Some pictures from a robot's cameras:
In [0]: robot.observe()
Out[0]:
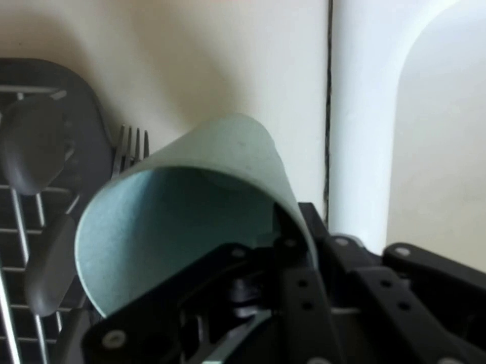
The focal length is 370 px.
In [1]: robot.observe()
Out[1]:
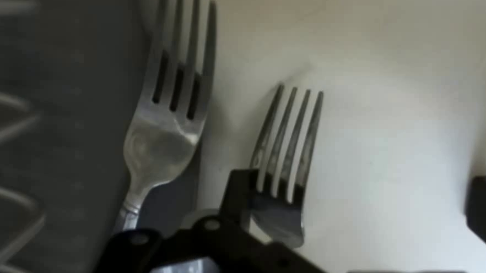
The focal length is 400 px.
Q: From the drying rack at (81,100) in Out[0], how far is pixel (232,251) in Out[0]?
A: 0.170 m
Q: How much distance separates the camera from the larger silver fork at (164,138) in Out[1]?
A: 0.145 m
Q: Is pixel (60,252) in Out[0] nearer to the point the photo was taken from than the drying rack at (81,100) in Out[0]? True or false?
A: True
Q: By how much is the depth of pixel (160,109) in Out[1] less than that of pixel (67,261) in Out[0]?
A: 0.045 m
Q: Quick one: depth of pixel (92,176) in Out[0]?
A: 0.252 m
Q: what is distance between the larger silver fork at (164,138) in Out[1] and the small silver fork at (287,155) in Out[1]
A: 0.045 m
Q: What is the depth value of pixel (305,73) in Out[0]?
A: 0.250 m
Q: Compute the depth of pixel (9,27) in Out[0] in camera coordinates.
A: 0.238 m
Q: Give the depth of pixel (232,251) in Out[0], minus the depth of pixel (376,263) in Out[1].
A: -0.040 m
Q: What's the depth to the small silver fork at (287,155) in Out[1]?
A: 0.153 m
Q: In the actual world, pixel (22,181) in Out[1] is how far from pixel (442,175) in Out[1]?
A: 0.158 m
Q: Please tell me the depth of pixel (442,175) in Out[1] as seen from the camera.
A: 0.142 m
